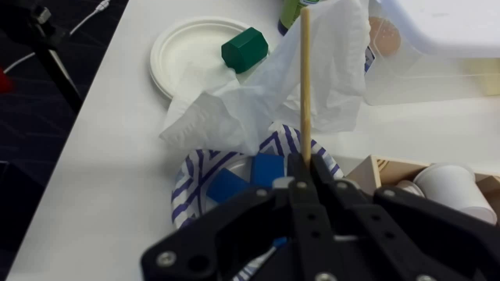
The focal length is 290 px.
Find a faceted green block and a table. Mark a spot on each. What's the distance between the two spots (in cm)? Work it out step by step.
Faceted green block: pixel (244, 51), depth: about 32.2 cm
Table: pixel (117, 176), depth: about 26.1 cm
Difference in the image plane: about 17.5 cm
Depth difference = 32.2 - 26.1 = 6.1 cm
Distance = sqrt(difference in the image plane^2 + depth difference^2) = sqrt(17.5^2 + 6.1^2) = 18.5 cm
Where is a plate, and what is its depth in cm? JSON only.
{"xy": [187, 47], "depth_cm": 35.1}
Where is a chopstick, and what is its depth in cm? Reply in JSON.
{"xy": [306, 86], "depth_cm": 16.5}
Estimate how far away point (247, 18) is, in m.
0.41
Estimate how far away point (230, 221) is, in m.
0.10
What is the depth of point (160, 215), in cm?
25.1
